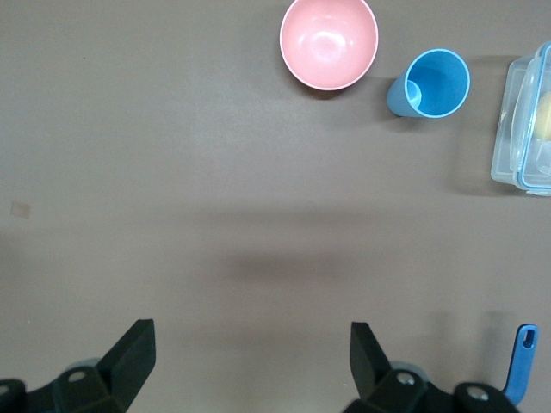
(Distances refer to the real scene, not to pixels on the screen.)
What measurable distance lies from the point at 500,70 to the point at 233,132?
1.398 feet

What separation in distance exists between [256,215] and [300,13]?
0.988ft

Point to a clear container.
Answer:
[526,120]

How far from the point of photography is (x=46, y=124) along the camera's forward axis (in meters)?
0.509

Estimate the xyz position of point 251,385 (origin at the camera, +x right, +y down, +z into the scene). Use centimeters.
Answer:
(-4.6, 31.5, 58.9)

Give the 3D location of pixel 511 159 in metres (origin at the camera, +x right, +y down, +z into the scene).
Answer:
(0.343, -0.071, 0.484)

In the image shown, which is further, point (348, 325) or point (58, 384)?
point (348, 325)

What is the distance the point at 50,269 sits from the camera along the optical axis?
0.546 meters

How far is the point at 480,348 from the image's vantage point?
0.588 meters

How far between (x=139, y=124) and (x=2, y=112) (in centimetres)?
20.7

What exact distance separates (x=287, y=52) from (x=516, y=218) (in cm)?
46.0

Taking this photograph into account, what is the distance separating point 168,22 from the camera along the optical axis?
49.1cm

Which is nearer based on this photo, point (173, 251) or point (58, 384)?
point (58, 384)

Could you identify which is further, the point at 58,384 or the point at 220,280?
the point at 220,280

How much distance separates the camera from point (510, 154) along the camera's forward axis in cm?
50.1

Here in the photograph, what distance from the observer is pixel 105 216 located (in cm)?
53.4

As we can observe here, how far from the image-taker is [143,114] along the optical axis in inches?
20.10

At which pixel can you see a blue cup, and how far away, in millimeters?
[434, 84], 477 millimeters

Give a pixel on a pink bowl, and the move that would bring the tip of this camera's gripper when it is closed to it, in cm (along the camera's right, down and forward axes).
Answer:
(329,43), offset (8.7, -30.2, 32.4)

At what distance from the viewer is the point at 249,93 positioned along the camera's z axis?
510 millimetres
